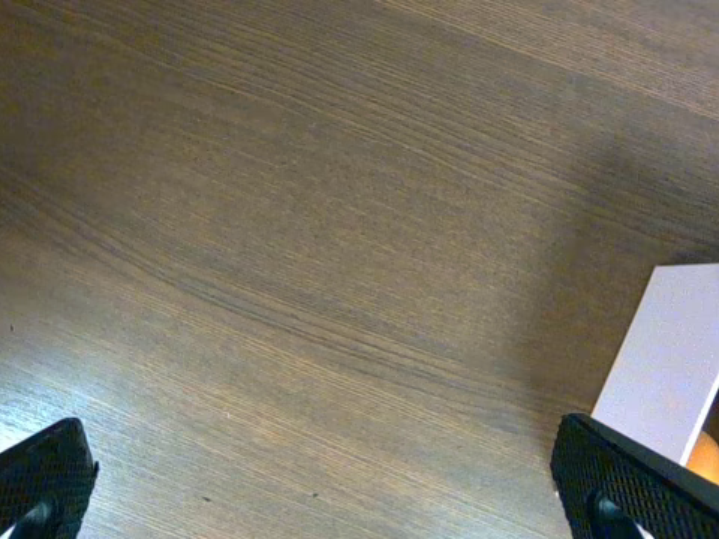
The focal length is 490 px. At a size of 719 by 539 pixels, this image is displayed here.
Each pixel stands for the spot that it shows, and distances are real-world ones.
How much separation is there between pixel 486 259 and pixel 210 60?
10.55 inches

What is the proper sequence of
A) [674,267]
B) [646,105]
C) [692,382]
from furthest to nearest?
[646,105] > [674,267] > [692,382]

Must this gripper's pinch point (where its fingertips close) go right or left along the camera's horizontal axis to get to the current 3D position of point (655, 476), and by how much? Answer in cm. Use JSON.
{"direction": "right", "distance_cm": 4.9}

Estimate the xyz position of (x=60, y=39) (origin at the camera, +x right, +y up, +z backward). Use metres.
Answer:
(-0.246, 0.190, -0.382)

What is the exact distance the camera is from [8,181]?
37.8 cm

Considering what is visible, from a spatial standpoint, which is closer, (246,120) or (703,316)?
(703,316)

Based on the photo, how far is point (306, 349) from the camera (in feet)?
1.226

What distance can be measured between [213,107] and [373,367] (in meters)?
0.241

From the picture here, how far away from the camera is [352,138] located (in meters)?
0.380

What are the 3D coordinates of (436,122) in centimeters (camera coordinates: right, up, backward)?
(5.9, 11.4, -38.0)

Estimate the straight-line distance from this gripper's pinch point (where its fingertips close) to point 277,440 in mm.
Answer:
299

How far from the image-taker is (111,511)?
1.211 ft

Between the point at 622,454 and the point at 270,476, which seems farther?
the point at 270,476

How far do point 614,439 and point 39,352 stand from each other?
419mm

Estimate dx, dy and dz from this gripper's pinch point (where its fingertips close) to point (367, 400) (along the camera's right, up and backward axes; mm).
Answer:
(13, -66, -278)

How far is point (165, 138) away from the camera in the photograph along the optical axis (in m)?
0.379

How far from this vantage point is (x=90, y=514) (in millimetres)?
369

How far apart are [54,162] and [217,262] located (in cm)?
15.9

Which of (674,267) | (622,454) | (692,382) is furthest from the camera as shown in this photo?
(674,267)

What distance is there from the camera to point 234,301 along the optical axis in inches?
14.75

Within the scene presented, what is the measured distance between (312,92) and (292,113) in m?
0.022

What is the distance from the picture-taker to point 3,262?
1.231 feet

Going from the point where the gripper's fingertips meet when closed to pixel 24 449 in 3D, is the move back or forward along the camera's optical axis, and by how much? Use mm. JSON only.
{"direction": "back", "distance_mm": 21}

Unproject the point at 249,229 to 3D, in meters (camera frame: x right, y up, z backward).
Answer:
(-0.087, 0.031, -0.377)

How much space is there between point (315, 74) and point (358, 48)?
0.039 metres

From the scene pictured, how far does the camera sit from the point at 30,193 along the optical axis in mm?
377

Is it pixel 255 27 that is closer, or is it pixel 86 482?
pixel 86 482
